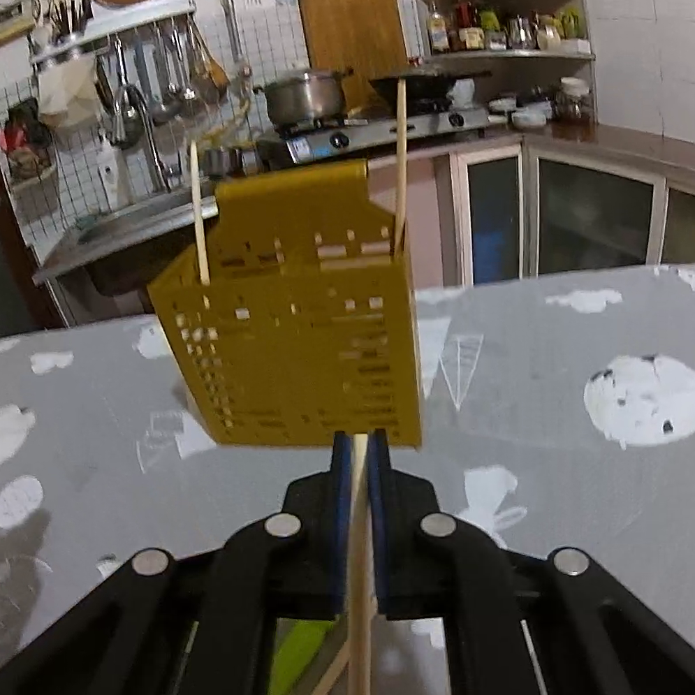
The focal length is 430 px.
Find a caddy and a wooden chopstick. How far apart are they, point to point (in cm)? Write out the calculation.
Caddy: pixel (300, 346), depth ≈ 24.2 cm
Wooden chopstick: pixel (359, 639), depth ≈ 9.5 cm
Difference across the image ≈ 8.1 cm
Depth difference = 24.2 - 9.5 = 14.7 cm
Total distance = √(difference across the image² + depth difference²) = √(8.1² + 14.7²) = 16.8 cm
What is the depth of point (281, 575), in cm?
6.3
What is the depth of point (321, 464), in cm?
27.3
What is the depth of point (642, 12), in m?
1.041
